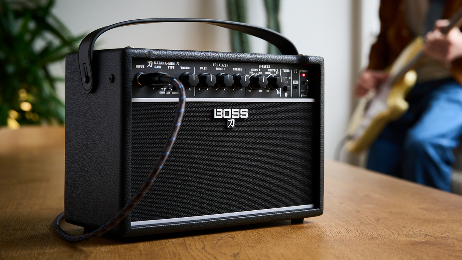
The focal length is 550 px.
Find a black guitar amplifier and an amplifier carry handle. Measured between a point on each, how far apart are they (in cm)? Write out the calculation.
Black guitar amplifier: pixel (212, 142), depth ≈ 61.6 cm
Amplifier carry handle: pixel (231, 25), depth ≈ 65.5 cm
Offset across the image ≈ 14.0 cm
Depth offset = 65.5 - 61.6 = 3.9 cm
Total distance = √(offset across the image² + depth offset²) = √(14.0² + 3.9²) = 14.5 cm
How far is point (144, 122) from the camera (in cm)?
58.0
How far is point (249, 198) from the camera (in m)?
0.638
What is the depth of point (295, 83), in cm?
66.2
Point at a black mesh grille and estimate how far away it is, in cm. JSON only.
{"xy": [224, 158], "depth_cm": 62.3}
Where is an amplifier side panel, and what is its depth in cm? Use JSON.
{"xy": [96, 141], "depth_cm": 59.1}
